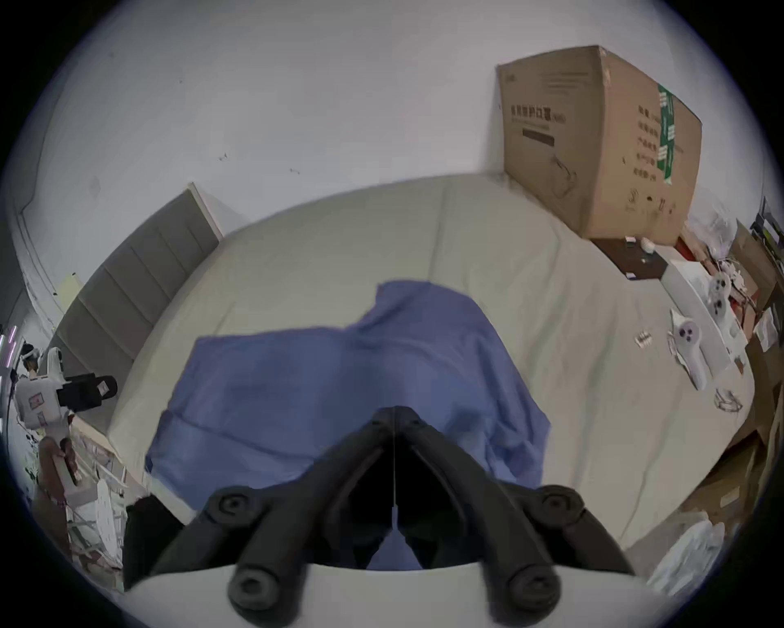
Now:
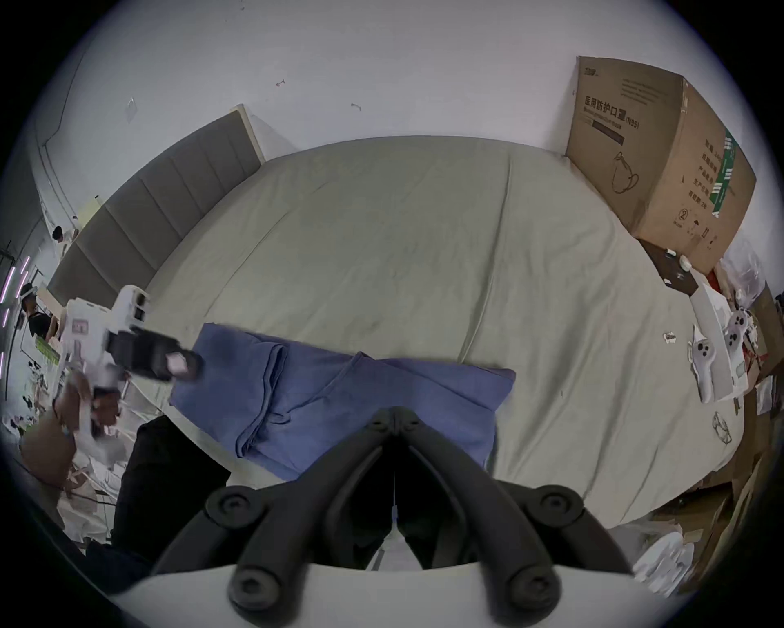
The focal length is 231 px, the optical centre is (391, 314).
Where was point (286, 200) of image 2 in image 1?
[238, 282]
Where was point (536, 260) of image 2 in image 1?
[475, 304]
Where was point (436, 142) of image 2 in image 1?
[375, 192]
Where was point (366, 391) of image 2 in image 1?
hidden
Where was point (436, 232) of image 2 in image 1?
[370, 298]
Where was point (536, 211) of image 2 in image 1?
[473, 245]
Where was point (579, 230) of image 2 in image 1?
[523, 252]
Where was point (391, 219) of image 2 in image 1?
[328, 291]
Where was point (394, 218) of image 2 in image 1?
[331, 290]
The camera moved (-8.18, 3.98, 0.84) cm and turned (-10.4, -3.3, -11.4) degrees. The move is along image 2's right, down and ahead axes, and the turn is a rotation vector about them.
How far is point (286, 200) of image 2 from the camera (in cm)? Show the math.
Match in image 1: (238, 282)
Lens distortion: too large to triangulate
Depth by eye ~ 57.3 cm
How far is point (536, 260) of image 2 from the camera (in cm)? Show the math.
Match in image 1: (475, 304)
Lens distortion: too large to triangulate
Depth by eye ~ 33.5 cm
